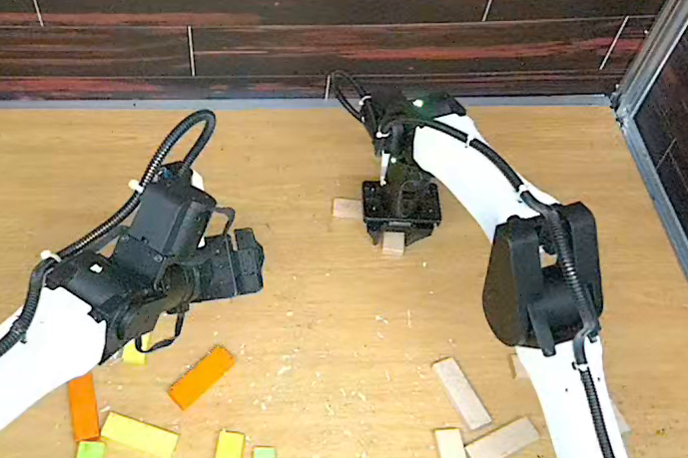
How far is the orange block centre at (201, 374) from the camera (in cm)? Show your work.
Opposite edges: (173, 398), (229, 350)
Physical span ≈ 9.1 cm
Apparent span = sqrt((229 - 173)^2 + (398 - 350)^2) = 74 px
Focal length ≈ 730 px
Depth = focal length * physical span / apparent span = 730 * 9.1 / 74 = 89.8 cm
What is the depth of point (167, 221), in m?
0.623
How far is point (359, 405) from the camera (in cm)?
90.0
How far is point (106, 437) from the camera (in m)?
0.872
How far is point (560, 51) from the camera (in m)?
1.174
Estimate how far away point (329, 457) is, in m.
0.860
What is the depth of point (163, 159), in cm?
63.7
